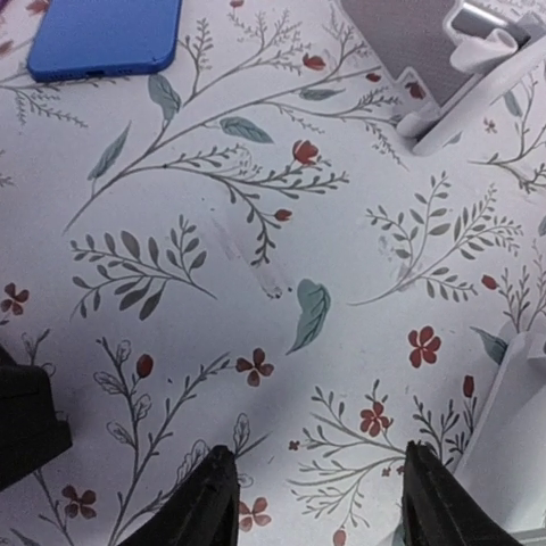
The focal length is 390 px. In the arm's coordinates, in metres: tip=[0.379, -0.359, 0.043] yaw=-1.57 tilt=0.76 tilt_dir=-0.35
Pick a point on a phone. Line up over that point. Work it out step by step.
Phone: pixel (89, 39)
Spot straight below the gripper: (288, 439)
Offset right in the image ≈ -0.099 m
Offset up in the image ≈ 0.159 m
Image right, in the arm's axes = (cos(yaw), sin(yaw)) = (cos(-1.57), sin(-1.57)) = (0.001, -1.000)
Image up, in the arm's axes = (-sin(yaw), cos(yaw)) = (1.000, 0.001)
Move = offset right × image right + offset up × image up = -0.099 × (0.001, -1.000) + 0.159 × (1.000, 0.001) = (0.159, 0.099) m
Goal = tip + move = (0.379, -0.359) + (0.159, 0.099) = (0.538, -0.260) m
Length of the move = √(0.159² + 0.099²) = 0.187 m
Lined up before the move (within 0.02 m)? 0.187 ≥ 0.02, so no
